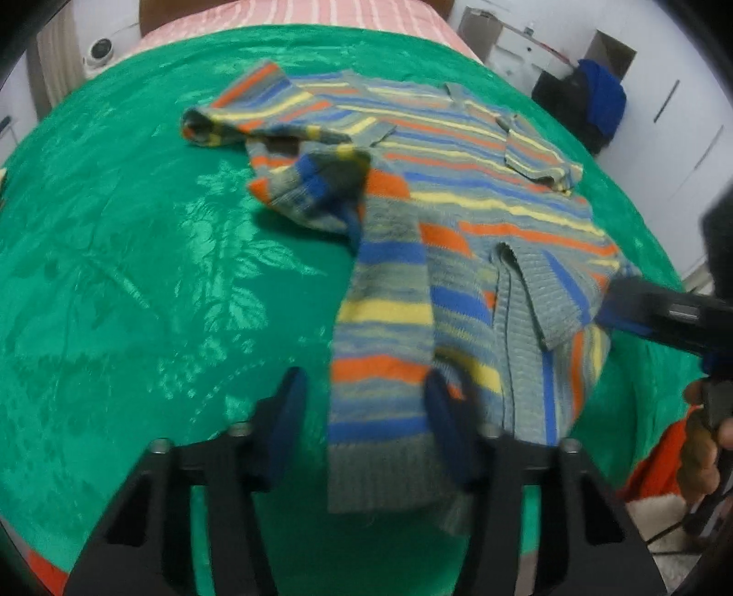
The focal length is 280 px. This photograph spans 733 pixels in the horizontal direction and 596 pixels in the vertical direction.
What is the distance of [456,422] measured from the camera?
0.08m

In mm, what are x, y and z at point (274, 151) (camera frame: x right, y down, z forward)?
(-64, -107, 171)

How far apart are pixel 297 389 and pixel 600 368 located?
0.612 feet

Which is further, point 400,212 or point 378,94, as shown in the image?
point 378,94

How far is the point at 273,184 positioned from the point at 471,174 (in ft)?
0.54

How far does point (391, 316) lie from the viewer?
113mm

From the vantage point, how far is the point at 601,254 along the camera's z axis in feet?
0.66

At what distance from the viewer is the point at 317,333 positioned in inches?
4.79

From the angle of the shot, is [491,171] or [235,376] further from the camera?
[491,171]

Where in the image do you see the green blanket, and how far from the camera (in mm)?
(138, 275), 116 mm

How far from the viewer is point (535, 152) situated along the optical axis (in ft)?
0.90

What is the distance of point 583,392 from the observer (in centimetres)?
12.7

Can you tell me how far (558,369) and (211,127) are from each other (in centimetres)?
29.1

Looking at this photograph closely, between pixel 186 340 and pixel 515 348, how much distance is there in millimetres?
160

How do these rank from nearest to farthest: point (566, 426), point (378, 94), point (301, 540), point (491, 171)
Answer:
point (301, 540)
point (566, 426)
point (491, 171)
point (378, 94)

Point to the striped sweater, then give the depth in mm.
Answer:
(458,193), 187 mm

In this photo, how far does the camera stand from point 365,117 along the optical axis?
0.730 ft

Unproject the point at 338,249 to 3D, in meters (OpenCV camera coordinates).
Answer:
(-0.013, -0.029, 0.144)

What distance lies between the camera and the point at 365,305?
115mm
